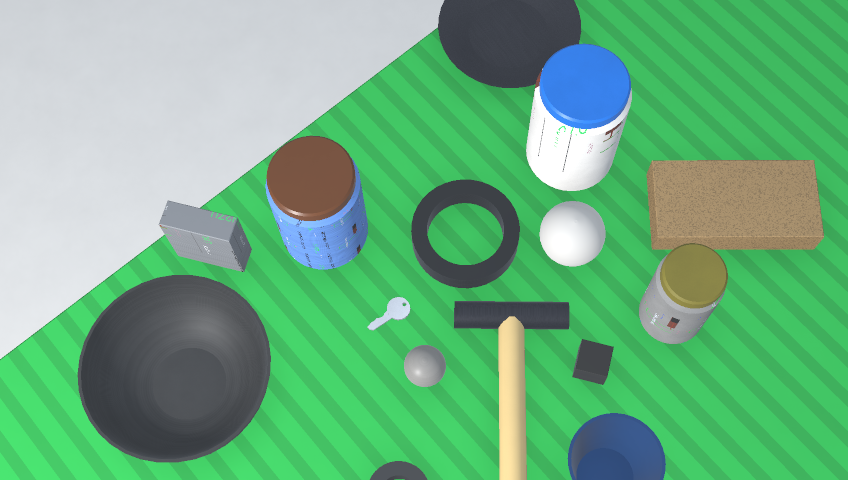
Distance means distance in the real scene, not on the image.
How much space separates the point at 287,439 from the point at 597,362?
300 mm

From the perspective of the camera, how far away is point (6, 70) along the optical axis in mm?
1985

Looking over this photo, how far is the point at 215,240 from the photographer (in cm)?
106.6

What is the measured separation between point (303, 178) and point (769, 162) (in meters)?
0.46

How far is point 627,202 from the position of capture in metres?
1.16

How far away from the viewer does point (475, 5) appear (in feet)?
4.06

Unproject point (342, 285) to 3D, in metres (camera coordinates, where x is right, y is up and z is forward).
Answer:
(-0.081, -0.045, 1.131)

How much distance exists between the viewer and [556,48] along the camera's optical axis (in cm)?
121.2

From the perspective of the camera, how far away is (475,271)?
110.8 cm

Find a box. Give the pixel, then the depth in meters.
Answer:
[206,236], 1.062 meters

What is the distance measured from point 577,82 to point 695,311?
0.23 metres

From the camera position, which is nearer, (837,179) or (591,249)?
(591,249)

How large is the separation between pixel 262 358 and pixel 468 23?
43.1 cm

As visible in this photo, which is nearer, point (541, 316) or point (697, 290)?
point (697, 290)

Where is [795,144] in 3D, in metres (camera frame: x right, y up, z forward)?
(0.383, 0.099, 1.178)

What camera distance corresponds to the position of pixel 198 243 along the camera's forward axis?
1089mm

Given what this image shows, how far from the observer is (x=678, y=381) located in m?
1.09

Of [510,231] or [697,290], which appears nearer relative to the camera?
[697,290]
